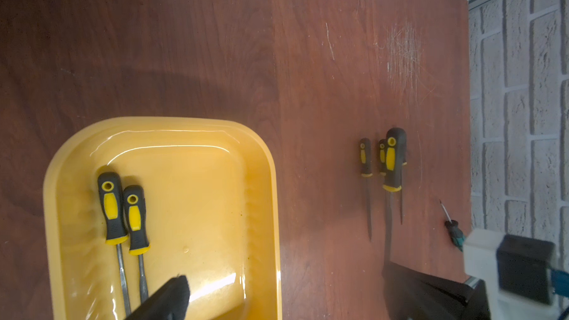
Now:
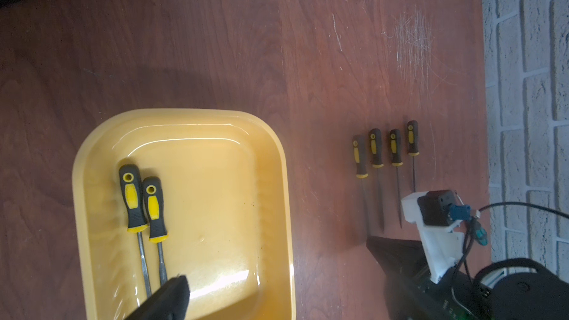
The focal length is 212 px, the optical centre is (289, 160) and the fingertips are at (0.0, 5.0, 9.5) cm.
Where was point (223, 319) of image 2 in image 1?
out of view
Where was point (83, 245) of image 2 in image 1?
[54, 258]
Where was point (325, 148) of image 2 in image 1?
[316, 156]
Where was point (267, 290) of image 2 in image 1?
[253, 301]
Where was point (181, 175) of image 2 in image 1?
[167, 183]
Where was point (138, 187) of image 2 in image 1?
[118, 196]
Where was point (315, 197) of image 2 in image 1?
[304, 205]
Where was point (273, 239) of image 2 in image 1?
[261, 249]
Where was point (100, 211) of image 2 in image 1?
[74, 222]
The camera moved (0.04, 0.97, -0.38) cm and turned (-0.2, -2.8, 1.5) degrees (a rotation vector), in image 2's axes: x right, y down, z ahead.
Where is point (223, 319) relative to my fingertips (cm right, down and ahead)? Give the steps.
In image 1: out of view, so can't triangulate
Depth ≈ 24.9 cm
Right of the camera ≈ -7.7 cm
Down from the camera ≈ 17.5 cm
From the fingertips = (right, down, depth) - fingertips = (-7.7, 17.5, 24.9) - (0.0, 5.0, 9.5) = (-7.7, 12.5, 15.4) cm
Between the fingers? no
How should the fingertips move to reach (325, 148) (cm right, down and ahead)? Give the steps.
In image 1: (316, 156)
Lens distortion: small
Without the rotation = (316, 156) rotated by (0.2, 2.8, -1.5) degrees = (326, 154)
Disparity in y = 154 - 148 = 6 px, too small to triangulate
Depth ≈ 32.3 cm
Right of the camera ≈ 5.6 cm
Down from the camera ≈ -1.7 cm
From the fingertips = (right, down, depth) - fingertips = (5.6, -1.7, 32.3) - (0.0, 5.0, 9.5) = (5.6, -6.7, 22.8) cm
Between the fingers? no
